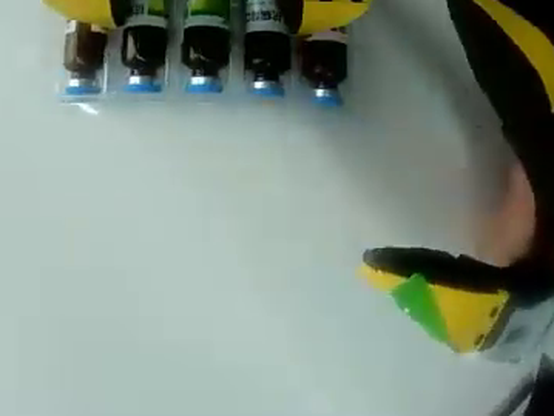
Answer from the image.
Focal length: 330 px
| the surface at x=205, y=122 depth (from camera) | 13 centimeters |
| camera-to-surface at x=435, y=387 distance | 23 centimeters |
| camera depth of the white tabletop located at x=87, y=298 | 14 centimeters |
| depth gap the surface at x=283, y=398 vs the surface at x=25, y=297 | 6 centimeters |
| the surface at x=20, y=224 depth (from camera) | 12 centimeters |
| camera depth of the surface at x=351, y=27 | 14 centimeters |
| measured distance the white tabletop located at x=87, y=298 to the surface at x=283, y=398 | 14 centimeters |
